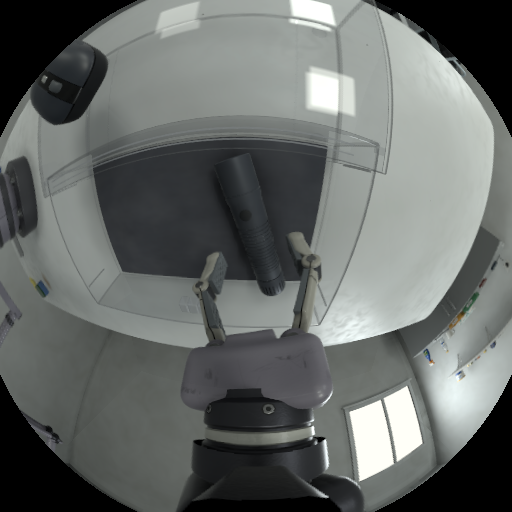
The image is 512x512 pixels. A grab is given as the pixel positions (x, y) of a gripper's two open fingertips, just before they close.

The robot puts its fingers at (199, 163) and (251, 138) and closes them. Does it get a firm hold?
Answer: No

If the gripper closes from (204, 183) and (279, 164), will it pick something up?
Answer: No

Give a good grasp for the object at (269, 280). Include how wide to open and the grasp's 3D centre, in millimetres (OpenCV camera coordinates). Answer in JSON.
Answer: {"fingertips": [[232, 236], [280, 223]], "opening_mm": 51, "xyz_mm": [0, -27, 171]}

